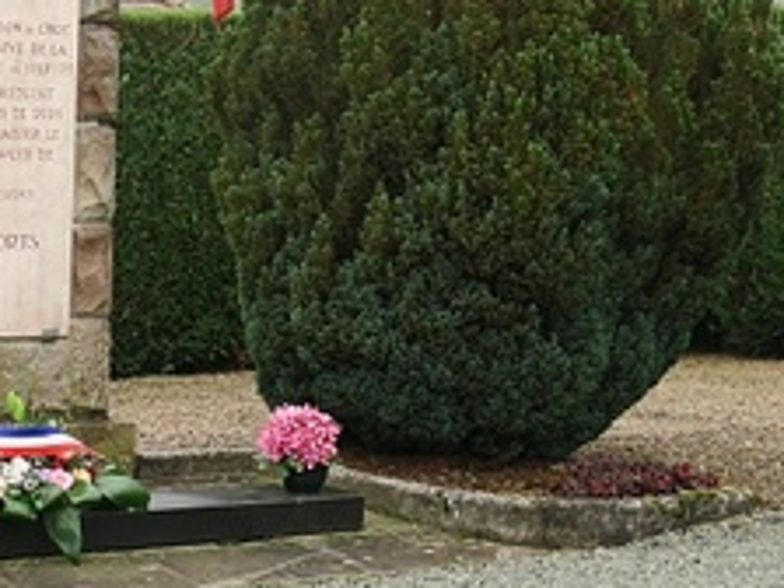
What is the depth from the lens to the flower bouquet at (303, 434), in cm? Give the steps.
Edge pixels: (256, 438), (339, 437)
True size across the view ≈ 26.7 cm
Size in pixels = √((339 − 256)² + (438 − 437)²) = 83 px
Focal length ≈ 2440 px
Distance from the camera = focal length × true size ÷ size in pixels = 2440 × 26.7 ÷ 83 = 784.9 cm
